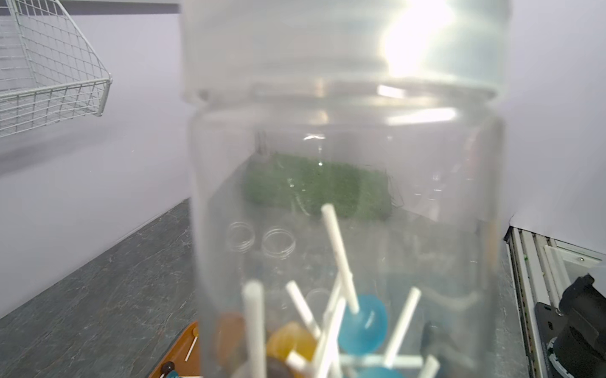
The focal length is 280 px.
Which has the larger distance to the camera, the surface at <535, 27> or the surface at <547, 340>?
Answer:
surface at <535, 27>
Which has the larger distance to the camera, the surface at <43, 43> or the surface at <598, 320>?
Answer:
surface at <43, 43>
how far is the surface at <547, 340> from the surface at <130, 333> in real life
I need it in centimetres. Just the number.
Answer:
61.6
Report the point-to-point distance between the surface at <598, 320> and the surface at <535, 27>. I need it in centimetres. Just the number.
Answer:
46.6
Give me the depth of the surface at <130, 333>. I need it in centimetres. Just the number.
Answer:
43.8
